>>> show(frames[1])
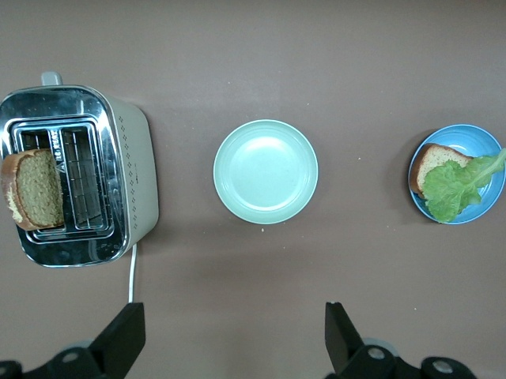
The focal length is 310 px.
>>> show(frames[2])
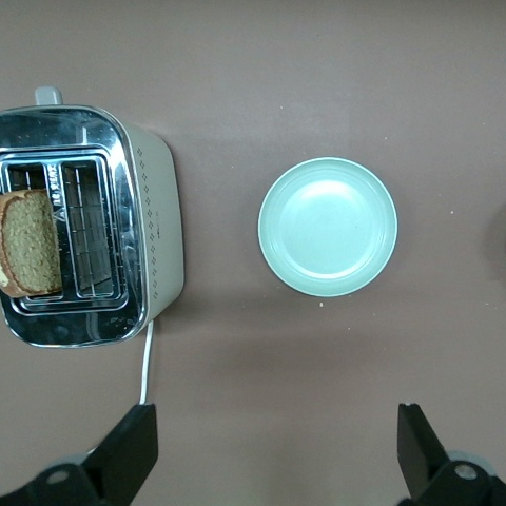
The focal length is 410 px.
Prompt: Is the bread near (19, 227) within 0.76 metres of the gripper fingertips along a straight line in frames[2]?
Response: yes

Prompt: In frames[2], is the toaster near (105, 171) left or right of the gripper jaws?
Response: left

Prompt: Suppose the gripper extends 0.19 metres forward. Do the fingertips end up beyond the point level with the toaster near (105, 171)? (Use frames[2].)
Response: no

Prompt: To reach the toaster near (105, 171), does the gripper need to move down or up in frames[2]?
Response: up

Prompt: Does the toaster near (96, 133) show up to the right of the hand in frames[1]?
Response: no

